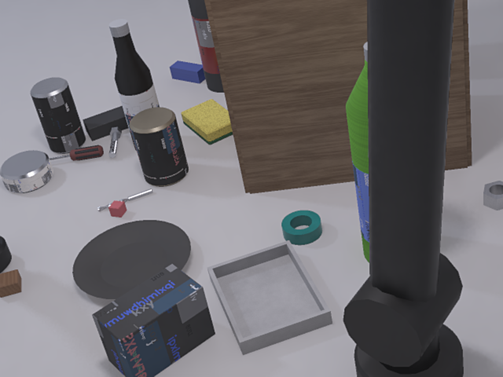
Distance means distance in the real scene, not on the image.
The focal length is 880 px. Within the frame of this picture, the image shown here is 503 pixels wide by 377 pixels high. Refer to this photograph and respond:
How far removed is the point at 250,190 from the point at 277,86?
187 mm

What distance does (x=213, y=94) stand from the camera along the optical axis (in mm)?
1640

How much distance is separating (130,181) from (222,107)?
219 millimetres

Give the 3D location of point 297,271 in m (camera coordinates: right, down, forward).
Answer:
(0.062, 0.112, 1.194)

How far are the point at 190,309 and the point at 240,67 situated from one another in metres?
0.360

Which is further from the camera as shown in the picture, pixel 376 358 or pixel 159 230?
pixel 159 230

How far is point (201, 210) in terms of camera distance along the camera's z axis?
1.349 meters

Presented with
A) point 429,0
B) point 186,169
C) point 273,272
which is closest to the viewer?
point 429,0

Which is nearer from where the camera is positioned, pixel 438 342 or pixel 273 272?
pixel 438 342

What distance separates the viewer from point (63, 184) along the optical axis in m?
1.476

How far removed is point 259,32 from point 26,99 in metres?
0.717

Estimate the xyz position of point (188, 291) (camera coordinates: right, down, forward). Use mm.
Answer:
(-77, 126, 1076)

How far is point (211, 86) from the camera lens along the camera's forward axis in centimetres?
164.6

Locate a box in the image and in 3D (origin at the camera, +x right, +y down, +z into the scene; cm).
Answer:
(155, 323), at (-11.5, 16.2, 105.1)

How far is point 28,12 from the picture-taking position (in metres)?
2.127

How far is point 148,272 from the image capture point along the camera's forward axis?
1245mm

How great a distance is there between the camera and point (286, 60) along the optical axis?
1228mm

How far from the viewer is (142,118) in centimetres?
138.6

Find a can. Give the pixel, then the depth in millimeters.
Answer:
(26, 171), 1461 millimeters
